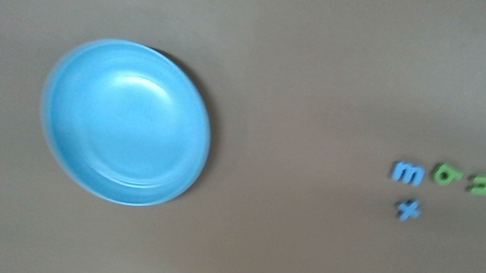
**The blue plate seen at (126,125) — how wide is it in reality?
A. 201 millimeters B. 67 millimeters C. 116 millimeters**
A

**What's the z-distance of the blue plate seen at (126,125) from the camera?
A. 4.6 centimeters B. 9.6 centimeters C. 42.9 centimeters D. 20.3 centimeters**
C

